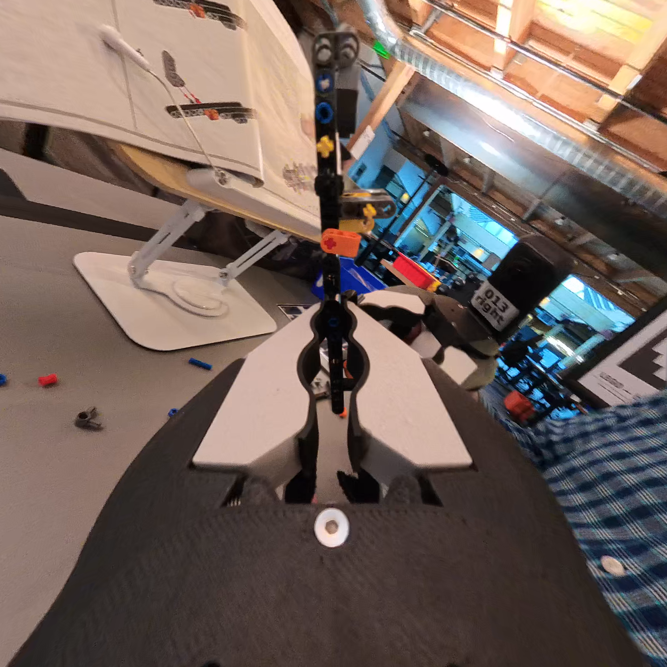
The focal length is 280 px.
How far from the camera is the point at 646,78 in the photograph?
2547mm

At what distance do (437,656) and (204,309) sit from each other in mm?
394

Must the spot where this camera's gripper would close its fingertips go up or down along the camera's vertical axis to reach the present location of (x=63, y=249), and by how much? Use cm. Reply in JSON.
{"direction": "up", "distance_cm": 8.0}

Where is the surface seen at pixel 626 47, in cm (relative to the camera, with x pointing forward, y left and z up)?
(258.0, -269.8, 263.7)

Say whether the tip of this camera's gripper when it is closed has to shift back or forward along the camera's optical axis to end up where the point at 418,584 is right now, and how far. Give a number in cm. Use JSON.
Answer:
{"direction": "back", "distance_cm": 10.9}

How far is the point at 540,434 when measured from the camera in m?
0.37

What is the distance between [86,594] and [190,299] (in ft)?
1.19

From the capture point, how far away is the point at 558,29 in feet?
9.34

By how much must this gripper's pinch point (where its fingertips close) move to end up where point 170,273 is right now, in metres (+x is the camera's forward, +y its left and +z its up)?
(0.244, 0.231, 0.069)

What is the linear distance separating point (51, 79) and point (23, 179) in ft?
1.07

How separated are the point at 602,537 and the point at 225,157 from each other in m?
0.42

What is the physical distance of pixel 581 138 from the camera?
2917 mm

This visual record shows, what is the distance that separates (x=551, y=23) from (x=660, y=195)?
6.745 ft

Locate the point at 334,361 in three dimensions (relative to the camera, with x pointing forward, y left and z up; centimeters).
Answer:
(14.9, 0.0, -1.5)

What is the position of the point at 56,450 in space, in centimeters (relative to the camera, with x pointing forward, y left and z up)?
(18.1, 17.8, -7.5)

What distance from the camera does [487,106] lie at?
3217mm

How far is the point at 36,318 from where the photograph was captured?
237 mm

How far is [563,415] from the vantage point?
3.92 meters

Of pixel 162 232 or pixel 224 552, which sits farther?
pixel 162 232

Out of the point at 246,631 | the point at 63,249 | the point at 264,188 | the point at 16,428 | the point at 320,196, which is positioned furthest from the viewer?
the point at 63,249

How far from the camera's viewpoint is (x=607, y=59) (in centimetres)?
276.6

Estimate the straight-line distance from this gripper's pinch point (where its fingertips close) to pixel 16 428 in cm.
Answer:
21.5

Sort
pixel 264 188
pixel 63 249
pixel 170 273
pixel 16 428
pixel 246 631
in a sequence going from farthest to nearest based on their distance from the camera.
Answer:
pixel 170 273 > pixel 63 249 > pixel 264 188 > pixel 16 428 > pixel 246 631

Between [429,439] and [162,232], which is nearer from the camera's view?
[429,439]

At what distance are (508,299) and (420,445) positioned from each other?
0.713ft

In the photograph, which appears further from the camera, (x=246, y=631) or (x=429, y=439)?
(x=429, y=439)

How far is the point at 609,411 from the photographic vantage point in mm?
337
